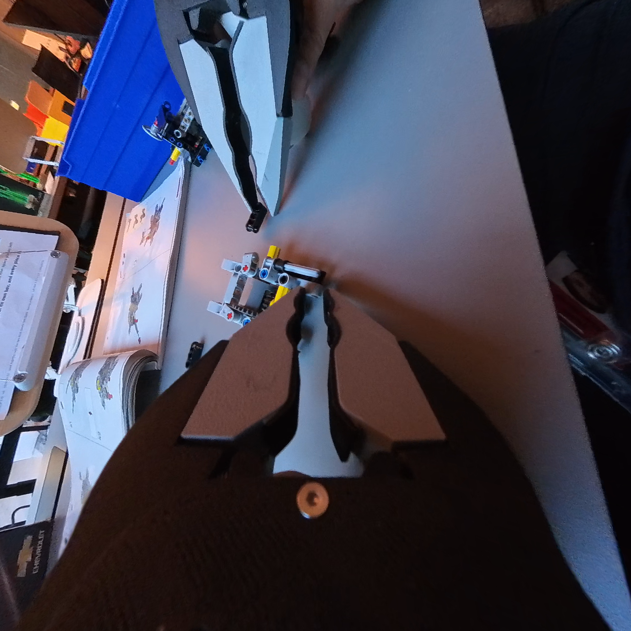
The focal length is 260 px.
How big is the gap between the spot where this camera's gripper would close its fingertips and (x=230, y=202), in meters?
0.17

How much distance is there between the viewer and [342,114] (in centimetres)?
18.4

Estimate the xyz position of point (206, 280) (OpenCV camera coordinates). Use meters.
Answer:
(-0.105, -0.033, 0.255)

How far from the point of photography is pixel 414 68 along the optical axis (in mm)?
155

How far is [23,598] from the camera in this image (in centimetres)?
33.2

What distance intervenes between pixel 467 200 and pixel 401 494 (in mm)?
124

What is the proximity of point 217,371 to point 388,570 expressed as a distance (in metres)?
0.06

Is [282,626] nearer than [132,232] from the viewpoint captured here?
Yes

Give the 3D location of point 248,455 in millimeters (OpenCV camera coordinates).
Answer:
(-15, 32, 60)

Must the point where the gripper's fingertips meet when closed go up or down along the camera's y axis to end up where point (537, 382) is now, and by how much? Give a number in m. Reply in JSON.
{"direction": "down", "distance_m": 0.039}

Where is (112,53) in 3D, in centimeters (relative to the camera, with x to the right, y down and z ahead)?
(-22.2, -28.8, 29.0)

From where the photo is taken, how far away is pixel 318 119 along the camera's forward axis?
0.655 feet

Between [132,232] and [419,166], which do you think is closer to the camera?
[419,166]

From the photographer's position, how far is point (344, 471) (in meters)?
0.13

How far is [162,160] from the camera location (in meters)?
0.41

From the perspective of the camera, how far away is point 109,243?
537 millimetres

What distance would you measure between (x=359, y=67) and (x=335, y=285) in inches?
6.21

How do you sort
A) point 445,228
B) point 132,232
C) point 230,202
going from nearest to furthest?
point 445,228 → point 230,202 → point 132,232

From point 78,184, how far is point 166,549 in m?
2.37

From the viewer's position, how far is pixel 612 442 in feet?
0.29

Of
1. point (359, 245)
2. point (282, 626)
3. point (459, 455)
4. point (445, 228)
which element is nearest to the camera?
point (282, 626)

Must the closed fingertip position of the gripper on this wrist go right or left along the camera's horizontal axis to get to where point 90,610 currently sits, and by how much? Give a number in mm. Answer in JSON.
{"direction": "left", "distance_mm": 32}

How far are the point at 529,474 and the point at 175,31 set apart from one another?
0.28 metres

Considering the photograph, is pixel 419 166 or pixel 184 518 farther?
pixel 419 166

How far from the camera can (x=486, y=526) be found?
0.05 meters

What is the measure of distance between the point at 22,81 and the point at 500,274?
22.731 ft

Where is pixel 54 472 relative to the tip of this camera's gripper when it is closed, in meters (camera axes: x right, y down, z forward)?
(-0.427, 0.272, 0.280)
